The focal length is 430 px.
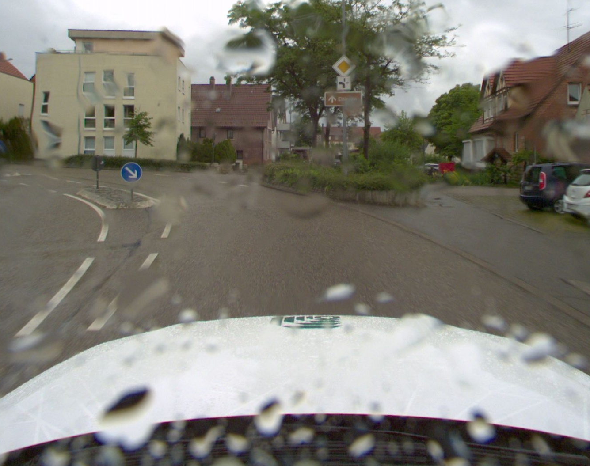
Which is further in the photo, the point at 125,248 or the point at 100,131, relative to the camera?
the point at 100,131

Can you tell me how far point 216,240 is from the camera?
7848mm

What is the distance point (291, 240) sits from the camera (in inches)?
300

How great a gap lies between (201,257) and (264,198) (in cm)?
755

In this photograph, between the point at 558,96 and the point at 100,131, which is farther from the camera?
the point at 100,131

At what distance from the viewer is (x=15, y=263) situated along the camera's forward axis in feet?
21.3

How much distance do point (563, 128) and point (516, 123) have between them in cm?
266

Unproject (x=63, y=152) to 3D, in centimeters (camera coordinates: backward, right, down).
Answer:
(-3656, -1997, -690)

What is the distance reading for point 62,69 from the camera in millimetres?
35222

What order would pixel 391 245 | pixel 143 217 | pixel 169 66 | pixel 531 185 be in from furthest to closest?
pixel 169 66 → pixel 531 185 → pixel 143 217 → pixel 391 245

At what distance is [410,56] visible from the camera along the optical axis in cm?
1564

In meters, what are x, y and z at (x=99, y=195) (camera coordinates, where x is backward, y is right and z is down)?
(-12.55, -5.69, -1.12)

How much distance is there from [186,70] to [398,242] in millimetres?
39729

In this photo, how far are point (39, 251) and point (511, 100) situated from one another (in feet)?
100

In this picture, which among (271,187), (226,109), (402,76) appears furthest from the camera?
(226,109)

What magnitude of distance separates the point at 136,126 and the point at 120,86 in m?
6.04

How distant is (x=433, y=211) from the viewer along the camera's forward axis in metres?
12.5

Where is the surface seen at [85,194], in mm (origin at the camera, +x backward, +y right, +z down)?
(-15144, -7372, -1370)

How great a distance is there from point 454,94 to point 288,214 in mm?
48487

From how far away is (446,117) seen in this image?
5136 centimetres

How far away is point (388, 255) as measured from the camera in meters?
6.54

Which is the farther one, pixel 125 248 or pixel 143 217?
pixel 143 217

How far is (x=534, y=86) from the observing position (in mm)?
28150
